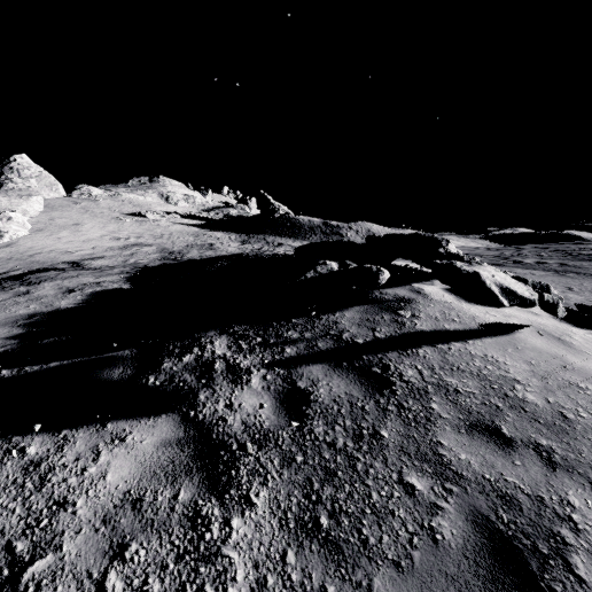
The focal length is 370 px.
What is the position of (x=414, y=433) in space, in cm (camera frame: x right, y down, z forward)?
(118, 137, 369)

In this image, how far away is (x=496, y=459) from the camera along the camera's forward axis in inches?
133

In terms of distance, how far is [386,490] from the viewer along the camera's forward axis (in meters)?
3.11

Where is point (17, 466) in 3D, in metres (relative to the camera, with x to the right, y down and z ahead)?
(-2.28, 1.39, 2.97)

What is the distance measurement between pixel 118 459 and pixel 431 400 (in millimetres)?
3206

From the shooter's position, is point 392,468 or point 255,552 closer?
point 255,552

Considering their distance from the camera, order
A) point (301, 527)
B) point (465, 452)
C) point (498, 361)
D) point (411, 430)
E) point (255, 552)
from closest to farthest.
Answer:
point (255, 552)
point (301, 527)
point (465, 452)
point (411, 430)
point (498, 361)

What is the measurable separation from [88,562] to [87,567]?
28 mm

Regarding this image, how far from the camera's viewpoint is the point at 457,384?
437cm

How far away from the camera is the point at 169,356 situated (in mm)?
4762

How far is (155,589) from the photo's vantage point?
2321 millimetres

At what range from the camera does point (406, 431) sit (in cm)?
371

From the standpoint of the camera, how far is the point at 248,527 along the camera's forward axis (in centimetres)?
278

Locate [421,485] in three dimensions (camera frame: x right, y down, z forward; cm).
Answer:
(106, 160, 314)

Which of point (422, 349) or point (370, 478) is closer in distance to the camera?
point (370, 478)

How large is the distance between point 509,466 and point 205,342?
3803mm

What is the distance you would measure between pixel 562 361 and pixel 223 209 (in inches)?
2090

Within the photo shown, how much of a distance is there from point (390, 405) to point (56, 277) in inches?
429

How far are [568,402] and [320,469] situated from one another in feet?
9.34

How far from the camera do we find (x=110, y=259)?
20099mm

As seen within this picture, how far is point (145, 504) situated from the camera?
2.83 metres

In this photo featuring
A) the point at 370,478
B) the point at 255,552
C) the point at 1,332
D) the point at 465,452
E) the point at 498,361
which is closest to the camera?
the point at 255,552
